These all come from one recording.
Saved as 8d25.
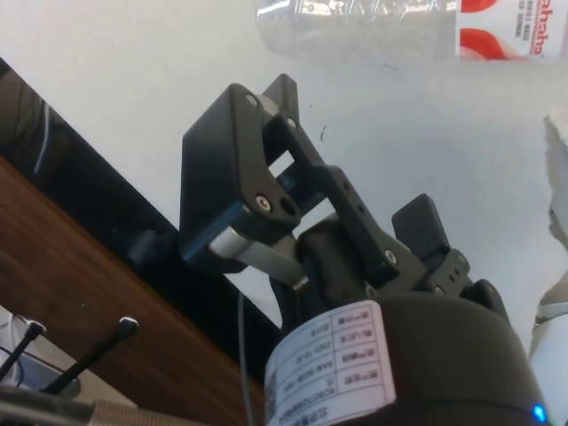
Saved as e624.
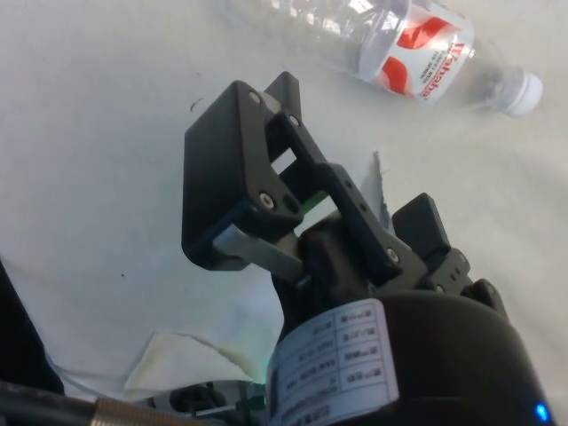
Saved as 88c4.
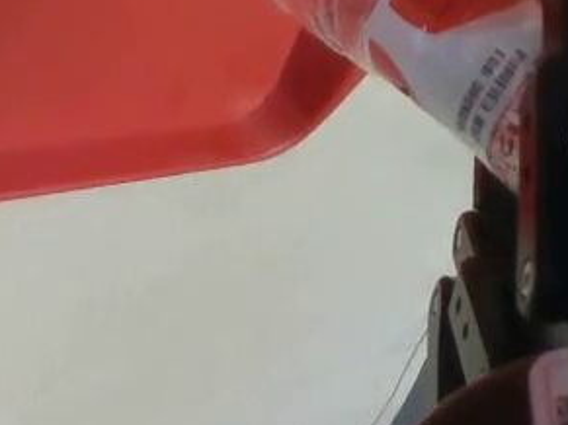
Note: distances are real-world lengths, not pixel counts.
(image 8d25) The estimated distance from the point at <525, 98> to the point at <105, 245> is 0.571 metres.
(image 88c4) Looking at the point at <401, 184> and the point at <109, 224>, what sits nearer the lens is the point at <109, 224>.
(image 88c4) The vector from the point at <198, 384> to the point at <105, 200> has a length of 0.148 metres.
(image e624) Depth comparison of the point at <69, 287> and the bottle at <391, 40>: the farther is the point at <69, 287>.
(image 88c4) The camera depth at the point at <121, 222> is 0.420 metres.
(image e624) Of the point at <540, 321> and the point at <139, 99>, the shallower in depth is the point at <139, 99>.
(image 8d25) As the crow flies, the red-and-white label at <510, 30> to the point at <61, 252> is 0.678 metres.
